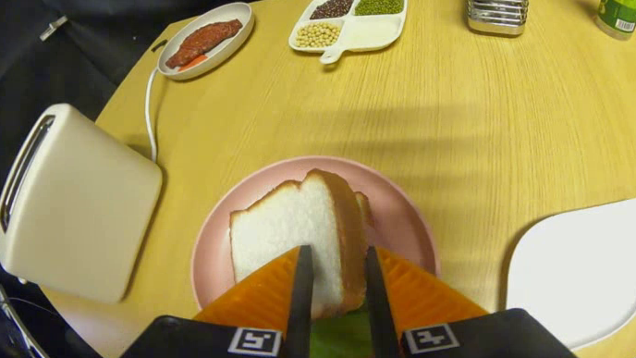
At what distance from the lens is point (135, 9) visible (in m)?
0.62

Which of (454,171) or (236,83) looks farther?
(236,83)

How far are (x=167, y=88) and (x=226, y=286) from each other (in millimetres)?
403

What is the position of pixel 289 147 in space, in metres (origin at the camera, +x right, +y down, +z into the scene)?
(-0.030, -0.036, 0.308)

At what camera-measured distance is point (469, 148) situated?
242 mm

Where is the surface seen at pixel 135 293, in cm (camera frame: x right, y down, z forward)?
(-21.0, 16.3, 28.4)

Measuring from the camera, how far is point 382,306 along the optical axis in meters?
0.10

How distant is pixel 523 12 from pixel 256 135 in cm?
36.0

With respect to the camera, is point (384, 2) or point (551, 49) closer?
point (551, 49)

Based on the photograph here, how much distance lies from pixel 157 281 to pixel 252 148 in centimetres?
20.5

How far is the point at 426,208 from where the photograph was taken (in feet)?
0.76

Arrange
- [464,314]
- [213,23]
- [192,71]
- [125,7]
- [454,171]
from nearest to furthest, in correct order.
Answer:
[464,314] < [454,171] < [192,71] < [213,23] < [125,7]

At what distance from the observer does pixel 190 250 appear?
0.942ft

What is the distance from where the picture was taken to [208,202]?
0.31 m

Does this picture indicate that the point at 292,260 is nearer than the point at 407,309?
No

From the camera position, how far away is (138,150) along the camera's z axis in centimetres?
39.9

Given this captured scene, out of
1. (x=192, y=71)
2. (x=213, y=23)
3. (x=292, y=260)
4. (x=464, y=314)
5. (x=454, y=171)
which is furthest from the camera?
(x=213, y=23)

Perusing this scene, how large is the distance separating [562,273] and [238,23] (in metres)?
0.60

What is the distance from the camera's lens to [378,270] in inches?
4.89

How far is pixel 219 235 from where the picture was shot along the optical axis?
258 millimetres

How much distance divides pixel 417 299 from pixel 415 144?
0.629ft

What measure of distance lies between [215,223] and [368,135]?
170 millimetres

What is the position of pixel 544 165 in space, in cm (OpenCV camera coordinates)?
(19.1, -0.5, 20.7)
